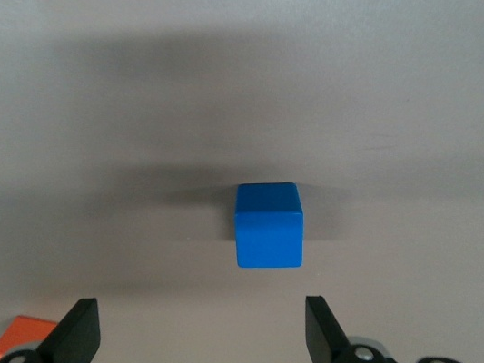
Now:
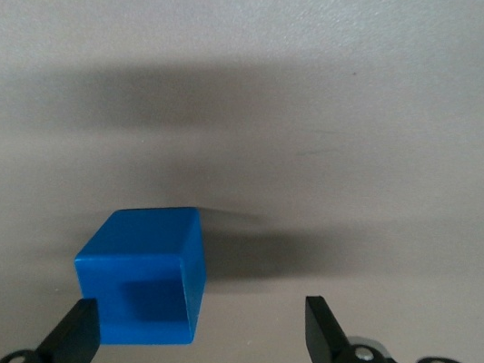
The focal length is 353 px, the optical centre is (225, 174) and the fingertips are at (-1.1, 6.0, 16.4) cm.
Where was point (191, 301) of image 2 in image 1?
[302, 241]
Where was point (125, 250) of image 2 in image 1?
[265, 209]
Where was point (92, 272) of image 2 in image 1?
[246, 222]
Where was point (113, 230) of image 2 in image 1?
[249, 196]
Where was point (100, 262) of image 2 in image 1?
[250, 216]
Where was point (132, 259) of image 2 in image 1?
[271, 214]
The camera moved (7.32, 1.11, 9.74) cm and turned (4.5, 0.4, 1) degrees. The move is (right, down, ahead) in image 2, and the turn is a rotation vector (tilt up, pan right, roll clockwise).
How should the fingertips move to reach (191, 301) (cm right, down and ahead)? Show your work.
Match in image 1: (302, 241)
Lens distortion: small
Without the rotation = (302, 241) rotated by (-4.5, -0.4, -1) degrees = (302, 269)
Parallax in x = 302 - 191 = 111 px
Pixels from centre = 302 - 225 = 77 px
Depth = (focal length * move right - pixels from centre * move ahead) / parallax = (353 * 7.32 - 77 * 9.74) / 111 = (2583.96 - 749.98) / 111 = 1833.98 / 111 = 16.5 cm
Right of the camera = (x - centre x) * depth / focal length = (191 - 225) * 16.5 / 353 = -1.6 cm
Down from the camera = (y - centre y) * depth / focal length = (301 - 174) * 16.5 / 353 = 5.9 cm
Offset = (right, down, depth) - fingertips = (-1.6, 5.9, 16.5) - (-1.1, 6.0, 16.4) = (-0.5, -0.1, 0.1) cm
Would closing now pinch that exact spot? yes
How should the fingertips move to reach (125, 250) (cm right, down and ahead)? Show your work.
Match in image 1: (265, 209)
Lens distortion: small
Without the rotation = (265, 209) rotated by (-4.5, -0.4, -1) degrees = (264, 237)
Parallax in x = 264 - 125 = 139 px
Pixels from centre = 264 - 225 = 39 px
Depth = (focal length * move right - pixels from centre * move ahead) / parallax = (353 * 7.32 - 39 * 9.74) / 139 = (2583.96 - 379.86) / 139 = 2204.1 / 139 = 15.9 cm
Right of the camera = (x - centre x) * depth / focal length = (125 - 225) * 15.9 / 353 = -4.5 cm
Down from the camera = (y - centre y) * depth / focal length = (250 - 174) * 15.9 / 353 = 3.4 cm
Offset = (right, down, depth) - fingertips = (-4.5, 3.4, 15.9) - (-1.1, 6.0, 16.4) = (-3.4, -2.6, -0.5) cm
Would closing now pinch that exact spot? no
